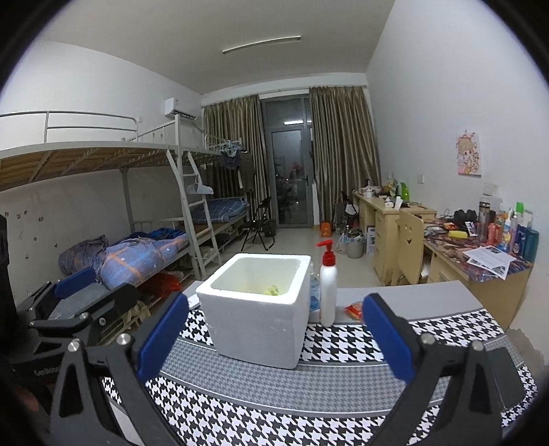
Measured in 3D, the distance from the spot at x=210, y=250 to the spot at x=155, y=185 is 1.38 m.
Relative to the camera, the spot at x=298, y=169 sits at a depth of 3.84 m.
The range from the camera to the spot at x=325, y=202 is 3.68 m.
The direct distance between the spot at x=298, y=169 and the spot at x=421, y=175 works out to 2.43 m.
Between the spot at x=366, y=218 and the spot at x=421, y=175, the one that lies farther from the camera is the spot at x=366, y=218.
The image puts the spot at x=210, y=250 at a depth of 2.32 m.
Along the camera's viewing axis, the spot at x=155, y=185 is 2.64 m out.
